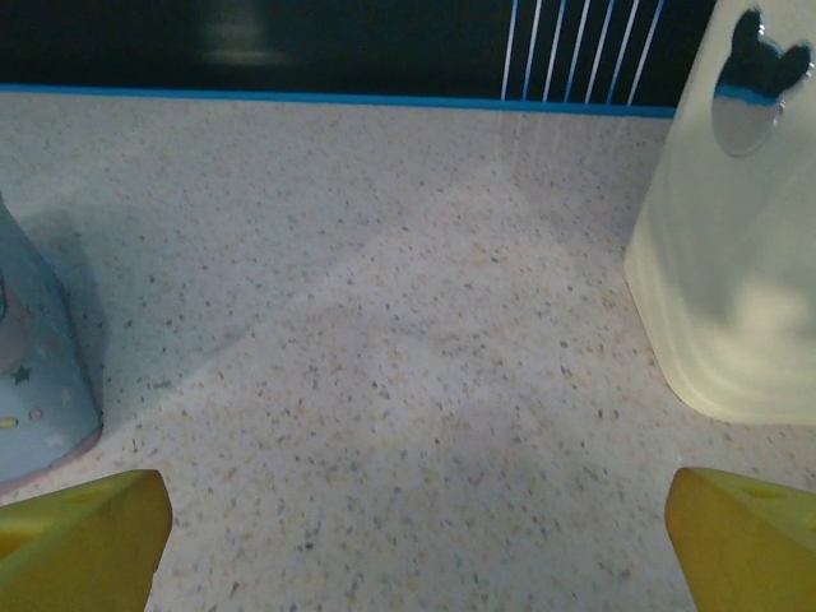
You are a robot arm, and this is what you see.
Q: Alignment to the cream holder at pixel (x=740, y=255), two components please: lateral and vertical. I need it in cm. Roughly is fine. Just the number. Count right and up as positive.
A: (12, 1)
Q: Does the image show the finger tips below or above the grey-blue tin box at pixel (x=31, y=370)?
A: below
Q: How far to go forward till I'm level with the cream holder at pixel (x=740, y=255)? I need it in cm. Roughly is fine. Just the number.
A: 10
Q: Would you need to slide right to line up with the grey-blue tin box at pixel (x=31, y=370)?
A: no
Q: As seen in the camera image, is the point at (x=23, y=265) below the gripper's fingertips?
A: no
